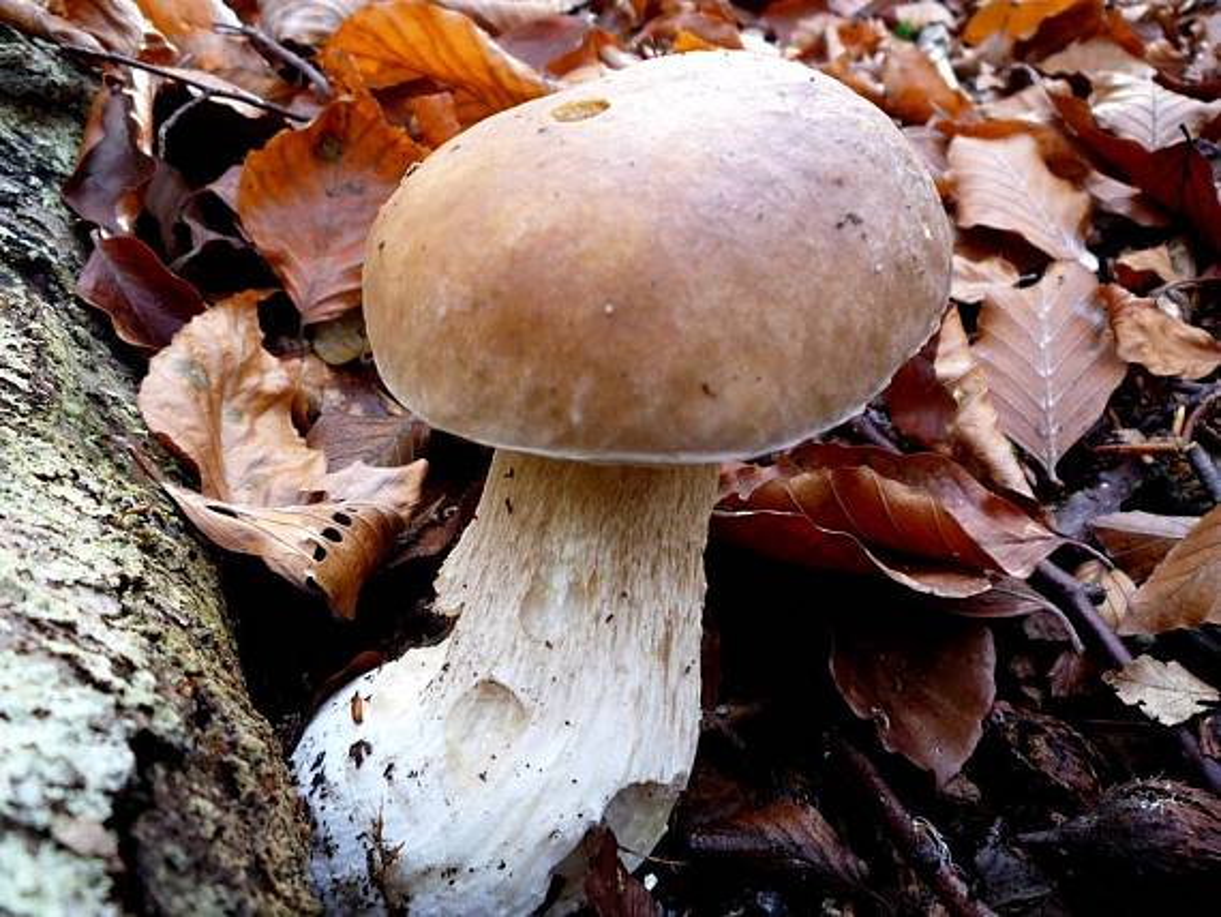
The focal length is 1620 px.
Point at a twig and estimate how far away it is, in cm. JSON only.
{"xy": [185, 80], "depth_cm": 42.9}
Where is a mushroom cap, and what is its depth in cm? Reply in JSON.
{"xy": [660, 266], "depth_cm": 26.9}
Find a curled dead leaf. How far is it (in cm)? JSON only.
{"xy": [322, 200], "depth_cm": 42.1}
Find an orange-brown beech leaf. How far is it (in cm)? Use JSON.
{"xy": [881, 519], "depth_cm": 35.2}
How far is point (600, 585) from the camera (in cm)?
31.8
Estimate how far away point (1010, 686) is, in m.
0.37
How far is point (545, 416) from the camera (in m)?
0.27
